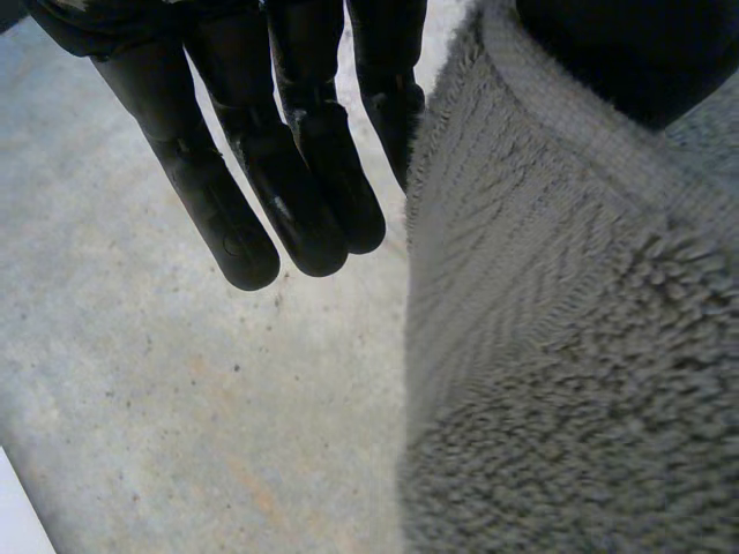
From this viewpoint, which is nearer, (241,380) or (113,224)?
(241,380)

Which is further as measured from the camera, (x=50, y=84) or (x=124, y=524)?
(x=50, y=84)

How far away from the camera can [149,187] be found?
723mm

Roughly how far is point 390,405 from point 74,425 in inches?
16.96

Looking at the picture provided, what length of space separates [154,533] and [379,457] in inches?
11.28

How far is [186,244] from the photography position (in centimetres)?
67.1

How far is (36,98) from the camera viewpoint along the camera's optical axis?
2.772 ft

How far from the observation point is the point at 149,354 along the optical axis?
0.623 metres

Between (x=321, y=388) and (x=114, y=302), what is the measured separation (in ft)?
1.127

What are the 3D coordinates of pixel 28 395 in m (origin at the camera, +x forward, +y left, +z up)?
(0.634, 0.483, -0.162)

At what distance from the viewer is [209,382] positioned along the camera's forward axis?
1.951 feet

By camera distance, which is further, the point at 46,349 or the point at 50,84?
the point at 50,84

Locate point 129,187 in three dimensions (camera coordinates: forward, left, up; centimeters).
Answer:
(72.9, 39.0, 15.1)

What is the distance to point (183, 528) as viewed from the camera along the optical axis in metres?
0.535

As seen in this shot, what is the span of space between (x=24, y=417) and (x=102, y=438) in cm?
12.9

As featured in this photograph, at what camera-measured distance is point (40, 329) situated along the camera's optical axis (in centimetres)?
66.9

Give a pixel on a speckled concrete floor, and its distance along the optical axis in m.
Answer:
[174,405], 0.591 m

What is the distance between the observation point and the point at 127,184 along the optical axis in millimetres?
733
